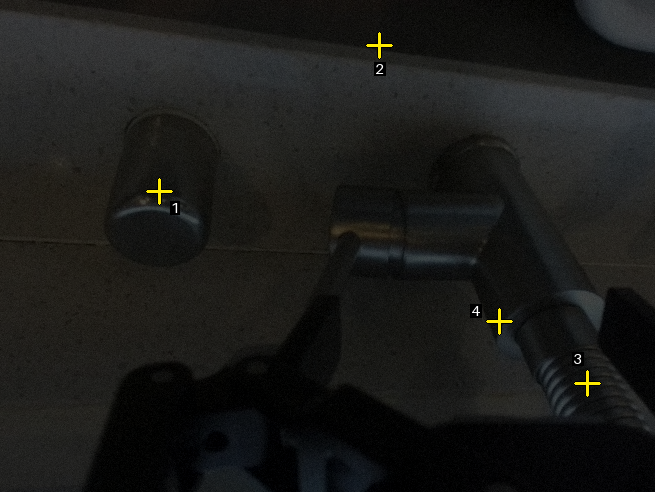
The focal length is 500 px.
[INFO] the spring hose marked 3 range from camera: 172 mm
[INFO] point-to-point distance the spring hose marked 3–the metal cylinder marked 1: 182 mm
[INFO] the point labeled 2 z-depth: 259 mm
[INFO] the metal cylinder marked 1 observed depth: 214 mm
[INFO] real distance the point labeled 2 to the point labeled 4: 153 mm
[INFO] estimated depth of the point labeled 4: 210 mm
